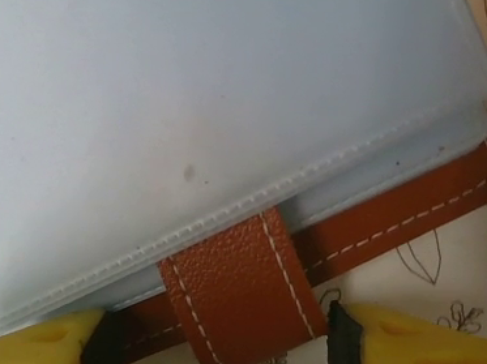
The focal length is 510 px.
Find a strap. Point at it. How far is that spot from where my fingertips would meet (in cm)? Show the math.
Where the fingertips would meet: at (223, 330), depth ≈ 9.3 cm
Strap: at (246, 307), depth ≈ 8.4 cm
Ahead = object depth − fingertip depth = 8.4 − 9.3 = -0.9 cm
Right of the fingertips ≈ 0.4 cm
Down from the fingertips ≈ -0.7 cm
Straight-line distance = √(ahead² + right² + down²) = √((-0.9)² + 0.4² + (-0.7)²) = 1.2 cm
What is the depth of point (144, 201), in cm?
8.6
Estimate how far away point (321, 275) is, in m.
0.094
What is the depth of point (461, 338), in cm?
7.5
